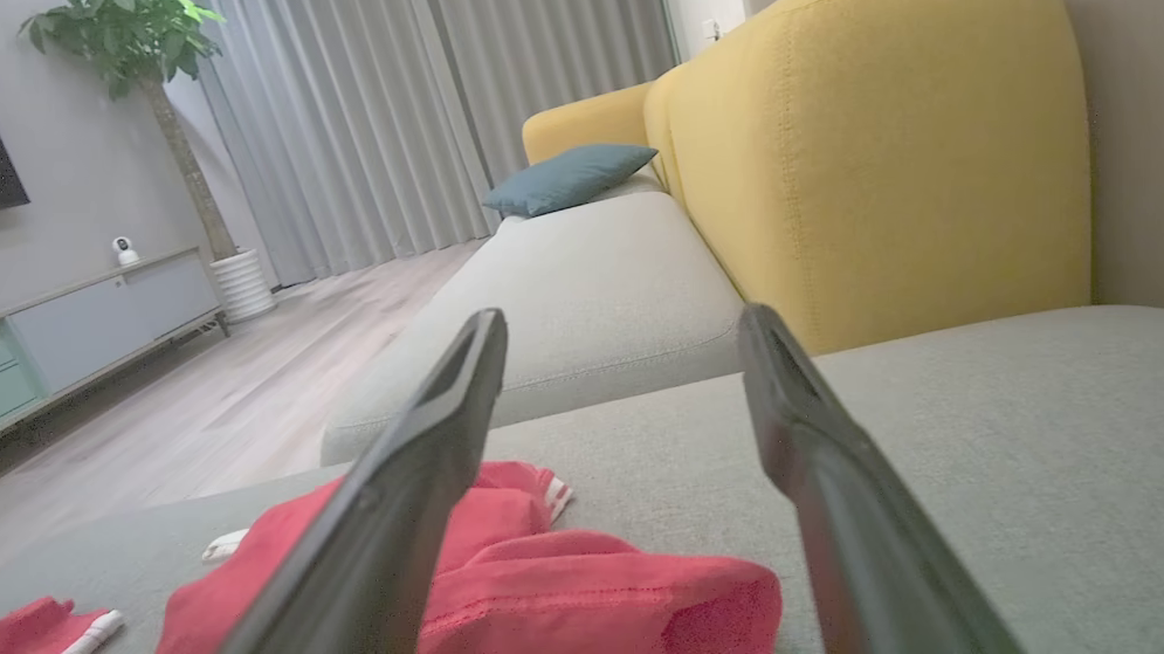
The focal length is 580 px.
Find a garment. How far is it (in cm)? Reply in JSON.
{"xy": [559, 591], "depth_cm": 18.4}
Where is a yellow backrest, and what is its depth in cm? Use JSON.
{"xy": [866, 131], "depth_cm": 51.2}
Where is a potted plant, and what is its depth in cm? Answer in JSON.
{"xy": [128, 23], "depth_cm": 273.3}
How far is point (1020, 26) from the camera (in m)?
0.491
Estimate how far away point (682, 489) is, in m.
0.333
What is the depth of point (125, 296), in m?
2.384
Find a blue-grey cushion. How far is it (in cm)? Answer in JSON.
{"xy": [564, 181], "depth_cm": 174.1}
